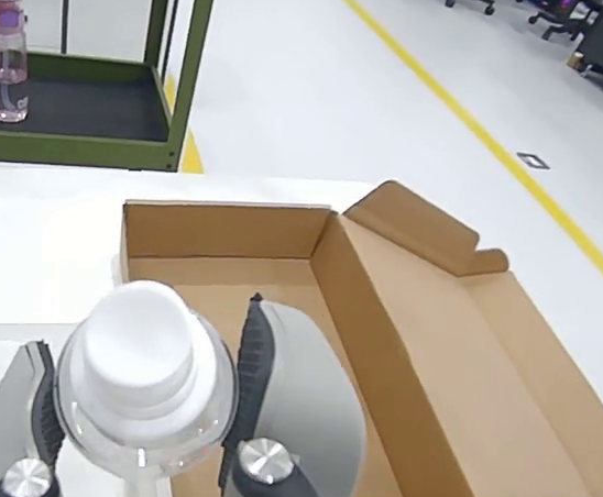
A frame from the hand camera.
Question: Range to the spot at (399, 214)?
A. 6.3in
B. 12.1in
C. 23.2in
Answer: C

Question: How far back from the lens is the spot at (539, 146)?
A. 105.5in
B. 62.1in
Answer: A

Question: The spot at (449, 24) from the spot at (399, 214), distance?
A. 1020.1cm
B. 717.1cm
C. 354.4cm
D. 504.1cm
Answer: C

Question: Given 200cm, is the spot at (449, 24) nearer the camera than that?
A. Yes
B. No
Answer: B

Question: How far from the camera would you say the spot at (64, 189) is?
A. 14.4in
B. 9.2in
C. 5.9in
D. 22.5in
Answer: D

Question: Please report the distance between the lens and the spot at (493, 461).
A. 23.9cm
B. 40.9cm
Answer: B

